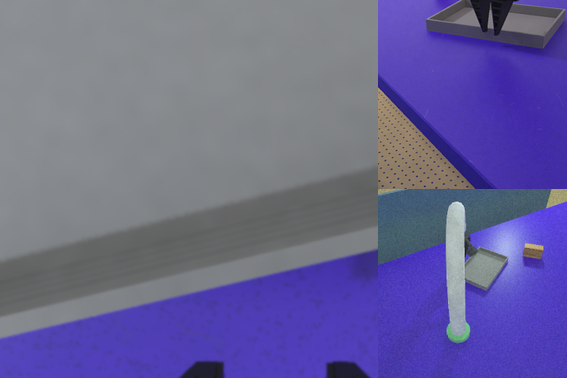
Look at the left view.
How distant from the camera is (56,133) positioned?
12.3 centimetres

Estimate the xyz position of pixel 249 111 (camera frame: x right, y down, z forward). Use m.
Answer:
(0.013, -0.016, 0.115)

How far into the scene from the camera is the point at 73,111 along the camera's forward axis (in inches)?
4.77

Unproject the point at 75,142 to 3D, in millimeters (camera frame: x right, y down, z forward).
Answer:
(-24, -10, 123)

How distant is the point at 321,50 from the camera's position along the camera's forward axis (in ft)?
0.357

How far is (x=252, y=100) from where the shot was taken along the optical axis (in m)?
0.114

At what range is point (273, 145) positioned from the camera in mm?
117

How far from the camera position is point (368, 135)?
0.113m

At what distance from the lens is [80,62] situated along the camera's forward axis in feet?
0.386

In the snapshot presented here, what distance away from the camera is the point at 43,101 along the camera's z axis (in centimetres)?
12.2

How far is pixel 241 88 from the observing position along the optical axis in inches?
4.48

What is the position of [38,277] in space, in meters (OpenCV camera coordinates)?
(-0.033, 0.019, 0.130)
